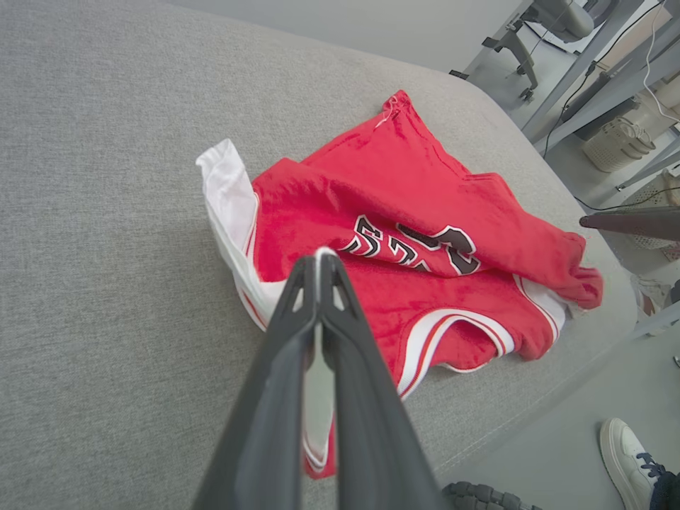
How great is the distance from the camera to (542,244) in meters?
0.356

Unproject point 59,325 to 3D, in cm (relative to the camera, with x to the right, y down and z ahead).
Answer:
(-13.9, 3.5, 15.6)

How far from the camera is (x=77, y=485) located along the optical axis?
141mm

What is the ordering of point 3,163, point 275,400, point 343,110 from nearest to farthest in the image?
point 275,400 → point 3,163 → point 343,110

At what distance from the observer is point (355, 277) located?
252 millimetres

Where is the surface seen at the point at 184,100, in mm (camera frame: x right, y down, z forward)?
(-123, -123, 258)

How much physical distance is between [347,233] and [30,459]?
20.8cm

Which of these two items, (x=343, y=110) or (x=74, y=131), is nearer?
(x=74, y=131)

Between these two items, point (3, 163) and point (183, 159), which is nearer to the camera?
point (3, 163)

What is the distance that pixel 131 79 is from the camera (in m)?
0.243

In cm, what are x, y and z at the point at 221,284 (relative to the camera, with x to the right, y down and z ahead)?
(-7.2, 1.8, 20.6)

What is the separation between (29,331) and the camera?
149 mm

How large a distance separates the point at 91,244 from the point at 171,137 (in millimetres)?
99

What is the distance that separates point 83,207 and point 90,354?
0.279 ft

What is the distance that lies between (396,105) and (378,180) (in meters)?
0.121

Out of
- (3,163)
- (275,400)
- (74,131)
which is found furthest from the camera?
(74,131)

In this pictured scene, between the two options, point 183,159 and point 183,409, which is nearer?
point 183,409

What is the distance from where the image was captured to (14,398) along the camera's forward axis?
138mm

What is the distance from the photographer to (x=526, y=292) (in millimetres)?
344

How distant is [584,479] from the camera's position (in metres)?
0.860

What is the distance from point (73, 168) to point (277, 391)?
0.694 ft

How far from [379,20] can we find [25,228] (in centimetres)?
70.7

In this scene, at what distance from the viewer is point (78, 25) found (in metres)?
0.249
